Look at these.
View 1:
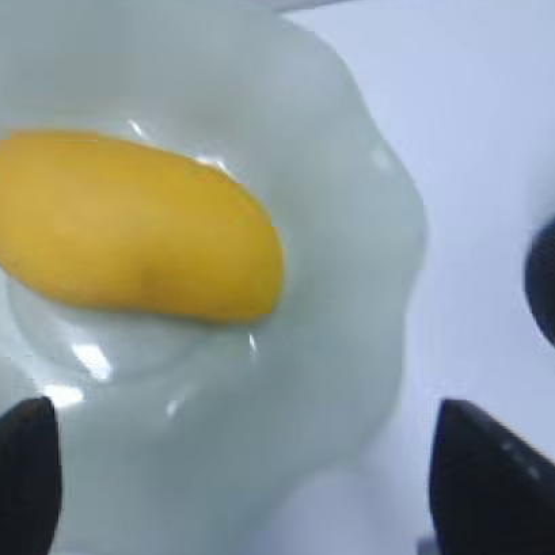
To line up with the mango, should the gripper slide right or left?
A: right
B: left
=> B
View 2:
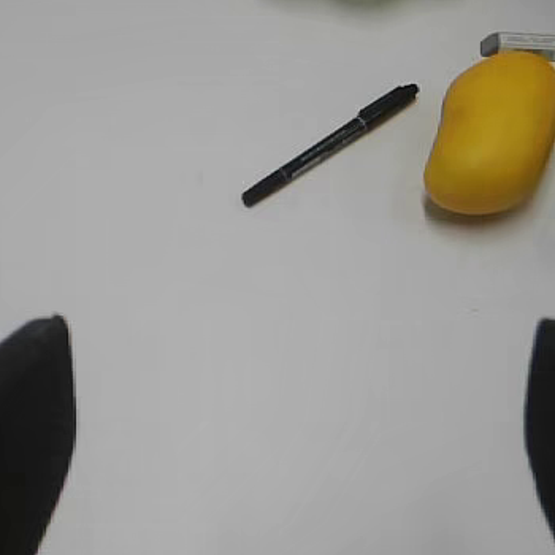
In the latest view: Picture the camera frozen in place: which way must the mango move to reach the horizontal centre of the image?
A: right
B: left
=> B
